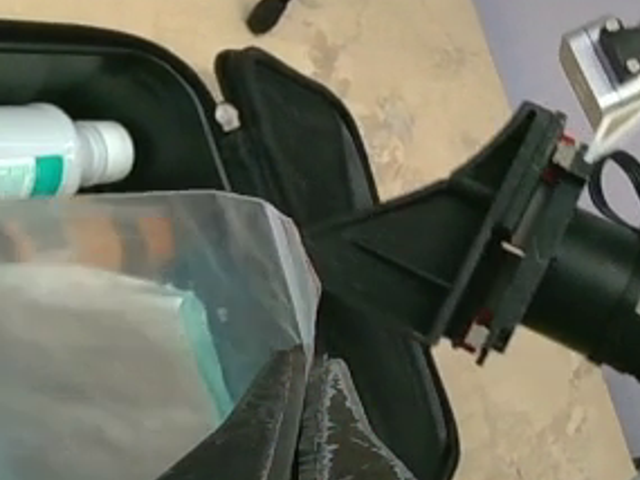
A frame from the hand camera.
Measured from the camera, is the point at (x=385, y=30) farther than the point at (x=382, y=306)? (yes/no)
yes
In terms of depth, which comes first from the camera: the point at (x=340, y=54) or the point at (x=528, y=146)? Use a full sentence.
Comparing the point at (x=340, y=54) with the point at (x=528, y=146), the nearer to the camera is the point at (x=528, y=146).
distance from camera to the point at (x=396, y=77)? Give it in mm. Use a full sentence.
The distance between the lens and the point at (x=396, y=77) is 696 millimetres.
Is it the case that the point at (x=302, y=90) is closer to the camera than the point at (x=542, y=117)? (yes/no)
no
